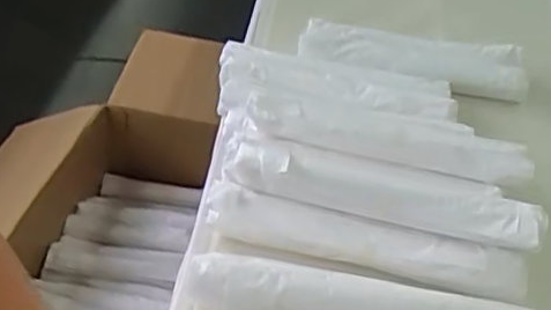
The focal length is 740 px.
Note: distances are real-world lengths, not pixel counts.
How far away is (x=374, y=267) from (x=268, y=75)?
0.276 m

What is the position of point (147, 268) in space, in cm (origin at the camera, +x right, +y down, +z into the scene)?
(-23.0, 20.4, 134.8)

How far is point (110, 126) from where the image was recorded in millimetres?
1530

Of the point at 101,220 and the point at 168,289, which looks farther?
the point at 101,220

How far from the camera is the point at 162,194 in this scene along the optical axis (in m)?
1.557

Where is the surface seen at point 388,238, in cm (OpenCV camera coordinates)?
(9.9, 7.3, 64.8)

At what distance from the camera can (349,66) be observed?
866mm

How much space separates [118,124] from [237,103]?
77.5 cm

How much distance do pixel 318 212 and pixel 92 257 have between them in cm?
81.3

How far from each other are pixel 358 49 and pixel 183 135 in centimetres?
66.6

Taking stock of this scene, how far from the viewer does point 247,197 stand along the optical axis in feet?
2.203

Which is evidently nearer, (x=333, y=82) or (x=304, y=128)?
(x=304, y=128)

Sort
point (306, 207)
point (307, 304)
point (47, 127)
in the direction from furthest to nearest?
point (47, 127) > point (306, 207) > point (307, 304)

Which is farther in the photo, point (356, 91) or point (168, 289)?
point (168, 289)

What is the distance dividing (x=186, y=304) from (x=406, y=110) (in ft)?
1.101

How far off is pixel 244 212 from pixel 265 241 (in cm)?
3.2

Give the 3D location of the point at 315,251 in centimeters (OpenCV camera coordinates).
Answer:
(3.6, 8.5, 65.9)

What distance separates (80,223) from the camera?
1451 mm

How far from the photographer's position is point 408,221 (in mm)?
652

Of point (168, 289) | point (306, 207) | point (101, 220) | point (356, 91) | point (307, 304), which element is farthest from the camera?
point (101, 220)

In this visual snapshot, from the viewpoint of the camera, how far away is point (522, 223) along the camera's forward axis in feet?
2.068

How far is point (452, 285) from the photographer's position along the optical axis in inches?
24.94

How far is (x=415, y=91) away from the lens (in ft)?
2.723
